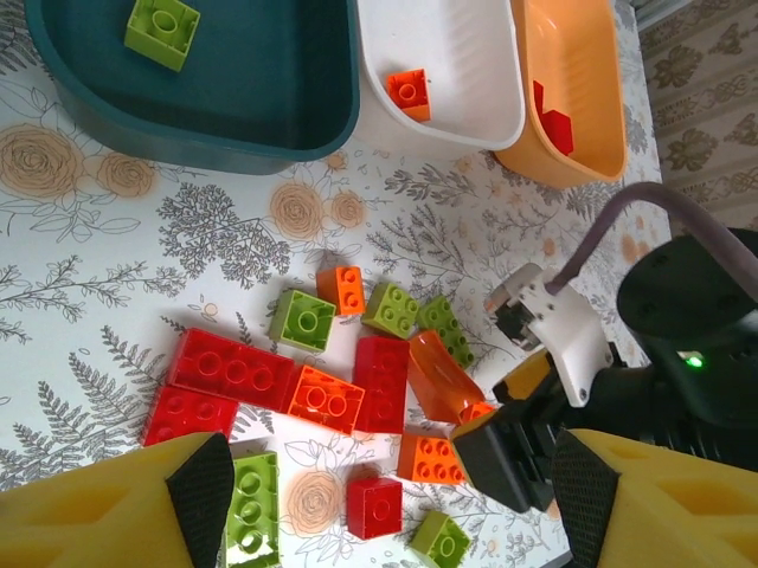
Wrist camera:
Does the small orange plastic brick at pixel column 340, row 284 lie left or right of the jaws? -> left
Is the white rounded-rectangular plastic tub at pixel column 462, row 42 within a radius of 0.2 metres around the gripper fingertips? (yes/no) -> no
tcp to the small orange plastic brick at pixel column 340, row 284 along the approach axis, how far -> 20.0 centimetres
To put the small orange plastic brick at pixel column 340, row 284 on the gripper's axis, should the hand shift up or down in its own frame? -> down
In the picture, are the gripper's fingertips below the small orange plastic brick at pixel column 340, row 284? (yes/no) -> yes
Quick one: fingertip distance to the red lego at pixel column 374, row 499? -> 22.9 centimetres
